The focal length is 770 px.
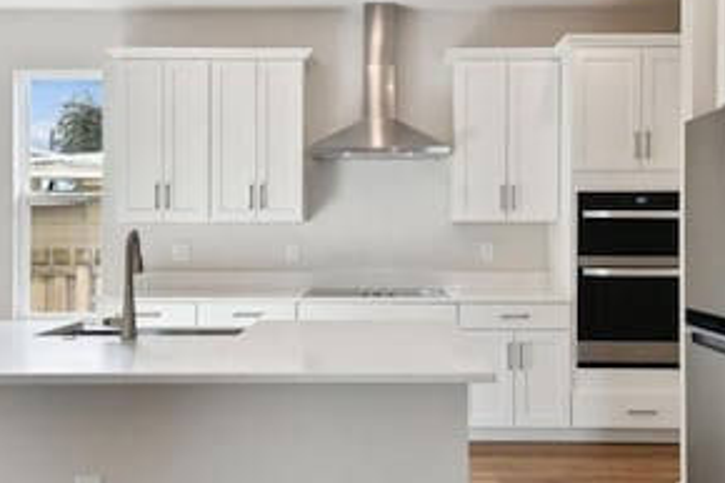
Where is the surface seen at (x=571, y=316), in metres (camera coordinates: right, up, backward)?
(1.19, -0.43, -4.49)

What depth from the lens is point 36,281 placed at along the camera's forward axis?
5.11 meters

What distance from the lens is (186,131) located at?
469 centimetres

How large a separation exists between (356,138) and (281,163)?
494 millimetres

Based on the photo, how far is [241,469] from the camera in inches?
90.0

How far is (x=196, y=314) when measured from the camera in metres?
4.51

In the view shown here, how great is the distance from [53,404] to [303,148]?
110 inches

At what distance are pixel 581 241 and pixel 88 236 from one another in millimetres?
3194

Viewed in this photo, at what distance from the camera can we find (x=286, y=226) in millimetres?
5037

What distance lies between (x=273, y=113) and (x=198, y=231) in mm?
947

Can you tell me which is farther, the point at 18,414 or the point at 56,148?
the point at 56,148

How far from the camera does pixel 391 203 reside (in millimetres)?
5057

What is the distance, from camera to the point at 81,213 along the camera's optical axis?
203 inches

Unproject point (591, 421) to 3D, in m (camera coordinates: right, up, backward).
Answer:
(1.30, -1.03, -4.48)

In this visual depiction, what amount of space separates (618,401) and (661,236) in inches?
38.2

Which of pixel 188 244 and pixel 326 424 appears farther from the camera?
pixel 188 244

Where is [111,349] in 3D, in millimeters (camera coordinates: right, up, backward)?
(-771, -327, -2326)

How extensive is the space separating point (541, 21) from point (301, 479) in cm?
372

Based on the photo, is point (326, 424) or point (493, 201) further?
point (493, 201)

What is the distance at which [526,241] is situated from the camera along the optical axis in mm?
5069

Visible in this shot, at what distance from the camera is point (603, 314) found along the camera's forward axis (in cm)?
446
